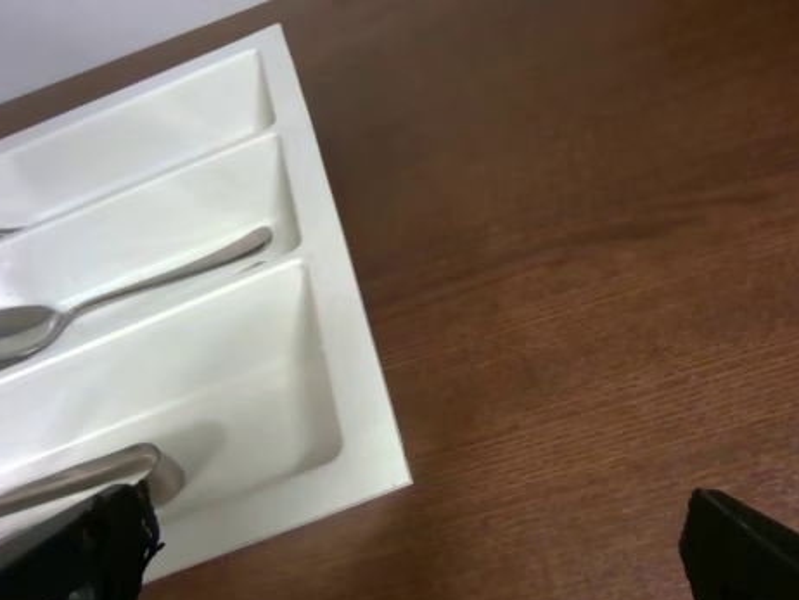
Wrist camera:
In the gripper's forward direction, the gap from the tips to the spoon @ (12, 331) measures 201 mm.
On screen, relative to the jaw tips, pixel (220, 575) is lower.
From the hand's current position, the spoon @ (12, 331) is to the left.
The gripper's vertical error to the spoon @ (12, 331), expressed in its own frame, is 68 mm down.
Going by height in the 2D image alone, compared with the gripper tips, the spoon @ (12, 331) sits higher.
